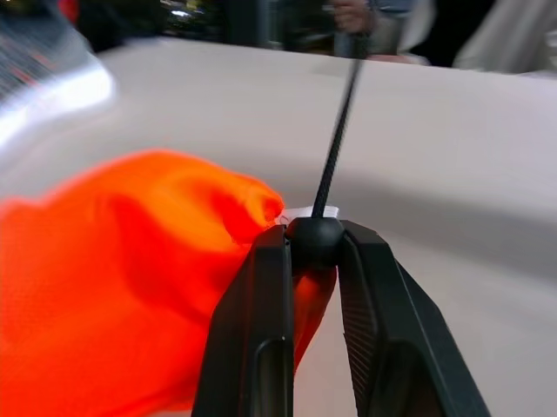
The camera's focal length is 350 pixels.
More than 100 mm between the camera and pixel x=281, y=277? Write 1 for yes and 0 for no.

0

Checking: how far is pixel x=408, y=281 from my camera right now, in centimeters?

The camera is 7.3 cm from pixel x=408, y=281.

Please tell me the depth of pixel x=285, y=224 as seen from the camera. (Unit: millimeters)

Close to 102 mm.

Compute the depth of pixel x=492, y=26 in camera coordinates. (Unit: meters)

The depth is 0.849 m.

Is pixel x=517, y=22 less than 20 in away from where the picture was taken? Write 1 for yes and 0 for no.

0

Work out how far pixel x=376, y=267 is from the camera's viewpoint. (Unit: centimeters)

7.3 cm or so.

